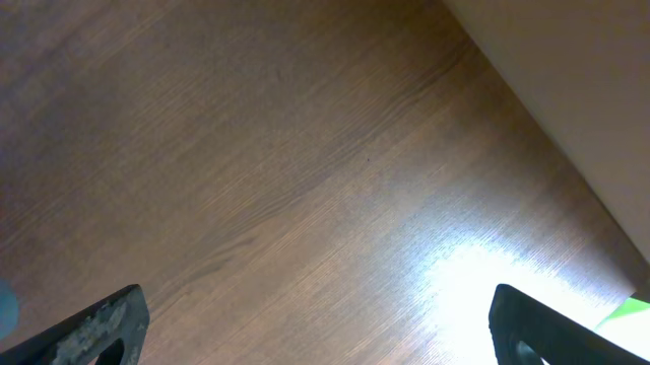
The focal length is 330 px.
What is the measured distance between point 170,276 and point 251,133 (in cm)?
19.5

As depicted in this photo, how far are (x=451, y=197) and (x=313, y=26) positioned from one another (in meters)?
0.275

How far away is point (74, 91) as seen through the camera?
382 mm

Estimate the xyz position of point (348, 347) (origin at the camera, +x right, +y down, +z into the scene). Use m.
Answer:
(0.033, 0.205, 0.405)

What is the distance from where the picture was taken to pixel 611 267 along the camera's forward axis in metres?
0.437

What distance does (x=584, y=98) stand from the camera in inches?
13.61

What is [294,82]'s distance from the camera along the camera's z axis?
404 mm

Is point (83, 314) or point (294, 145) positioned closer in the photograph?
point (83, 314)

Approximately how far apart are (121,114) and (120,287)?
0.670 ft

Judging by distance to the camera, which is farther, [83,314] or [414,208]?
[414,208]

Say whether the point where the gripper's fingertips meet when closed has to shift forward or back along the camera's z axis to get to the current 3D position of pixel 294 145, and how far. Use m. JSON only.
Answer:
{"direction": "forward", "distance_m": 0.308}

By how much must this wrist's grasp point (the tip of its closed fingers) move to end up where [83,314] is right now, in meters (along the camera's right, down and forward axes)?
(-0.053, -0.005, -0.022)

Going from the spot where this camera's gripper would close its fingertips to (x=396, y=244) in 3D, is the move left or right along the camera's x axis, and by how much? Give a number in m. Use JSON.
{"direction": "right", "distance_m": 0.093}

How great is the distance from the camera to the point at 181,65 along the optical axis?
0.393 m

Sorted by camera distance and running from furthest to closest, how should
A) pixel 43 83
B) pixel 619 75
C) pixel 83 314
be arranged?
pixel 43 83, pixel 619 75, pixel 83 314

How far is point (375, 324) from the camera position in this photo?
1.339ft

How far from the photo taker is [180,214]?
1.281 feet

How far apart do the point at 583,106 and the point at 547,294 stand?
0.793 feet

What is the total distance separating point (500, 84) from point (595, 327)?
348 millimetres

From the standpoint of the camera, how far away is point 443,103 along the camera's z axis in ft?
1.376

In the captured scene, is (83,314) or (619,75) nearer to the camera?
(83,314)

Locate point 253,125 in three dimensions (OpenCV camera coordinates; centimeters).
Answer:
(-8.3, -6.8, 39.9)

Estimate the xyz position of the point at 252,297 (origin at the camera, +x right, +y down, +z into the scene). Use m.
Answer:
(-0.084, 0.140, 0.396)

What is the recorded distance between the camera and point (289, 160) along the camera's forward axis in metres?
0.402

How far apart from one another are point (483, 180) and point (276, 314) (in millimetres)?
310

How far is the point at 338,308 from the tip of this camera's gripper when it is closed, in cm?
33.4

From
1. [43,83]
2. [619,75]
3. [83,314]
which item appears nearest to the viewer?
[83,314]
